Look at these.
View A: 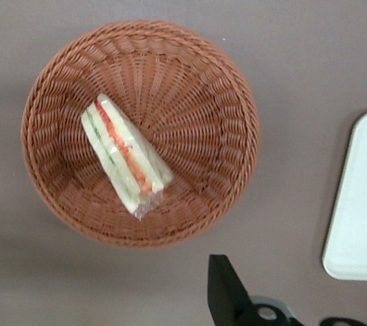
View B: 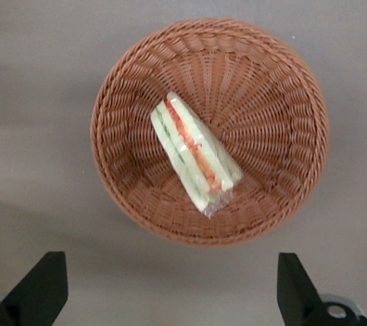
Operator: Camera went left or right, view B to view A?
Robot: Right.
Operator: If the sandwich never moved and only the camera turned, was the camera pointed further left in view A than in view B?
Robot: No.
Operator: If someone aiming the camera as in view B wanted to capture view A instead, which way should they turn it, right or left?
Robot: Right.
